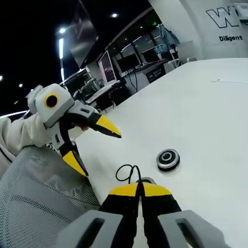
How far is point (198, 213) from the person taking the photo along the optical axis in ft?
0.33

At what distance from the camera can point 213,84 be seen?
0.35 m

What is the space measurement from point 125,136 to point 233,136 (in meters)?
0.30

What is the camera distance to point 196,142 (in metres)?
0.20

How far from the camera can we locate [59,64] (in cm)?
359.8

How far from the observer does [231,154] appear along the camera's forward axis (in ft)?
0.44

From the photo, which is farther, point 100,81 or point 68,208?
point 100,81

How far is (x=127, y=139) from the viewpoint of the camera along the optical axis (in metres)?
0.35

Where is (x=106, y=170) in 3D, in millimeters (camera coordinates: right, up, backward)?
(-48, -117, -281)

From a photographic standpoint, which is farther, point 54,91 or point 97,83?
point 97,83

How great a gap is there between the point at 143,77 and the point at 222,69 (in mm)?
1757

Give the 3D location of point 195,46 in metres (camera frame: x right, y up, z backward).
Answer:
(1.308, 1.504, -1.565)

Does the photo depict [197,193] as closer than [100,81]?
Yes

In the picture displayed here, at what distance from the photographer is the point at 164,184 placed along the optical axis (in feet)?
0.56

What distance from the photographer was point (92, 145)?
0.44 meters

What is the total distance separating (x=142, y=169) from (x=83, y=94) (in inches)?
154.85

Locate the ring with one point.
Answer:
(146, 180)

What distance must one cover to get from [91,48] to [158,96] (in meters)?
0.55
